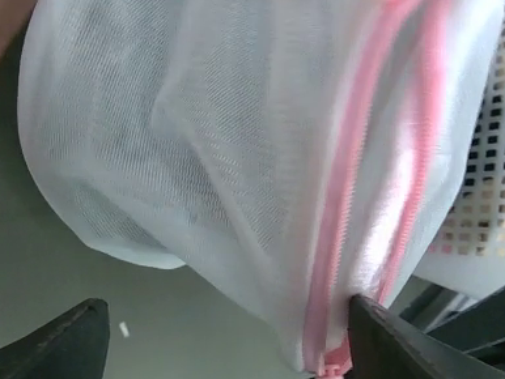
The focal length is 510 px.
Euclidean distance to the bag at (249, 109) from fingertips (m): 0.057
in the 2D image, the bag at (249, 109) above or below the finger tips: above
